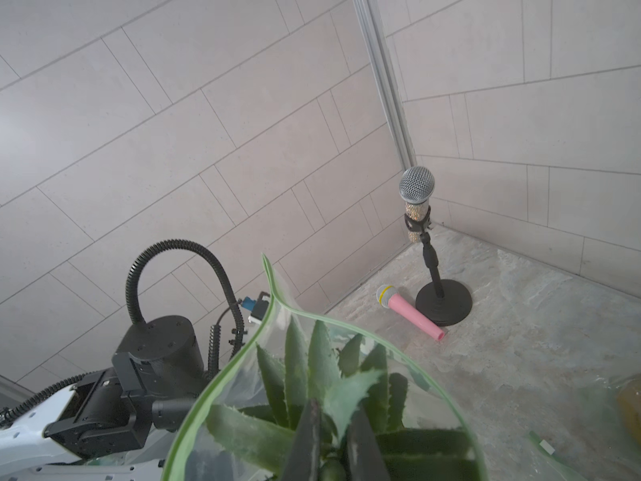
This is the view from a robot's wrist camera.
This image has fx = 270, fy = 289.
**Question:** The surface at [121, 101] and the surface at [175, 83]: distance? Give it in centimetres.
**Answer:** 9.7cm.

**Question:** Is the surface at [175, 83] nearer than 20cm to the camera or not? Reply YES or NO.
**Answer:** NO.

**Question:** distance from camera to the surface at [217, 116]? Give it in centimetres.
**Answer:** 57.7cm.

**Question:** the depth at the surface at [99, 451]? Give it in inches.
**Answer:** 11.0in.

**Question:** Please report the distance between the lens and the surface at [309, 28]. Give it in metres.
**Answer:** 0.586m.

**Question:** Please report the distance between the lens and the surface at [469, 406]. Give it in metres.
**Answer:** 0.415m.

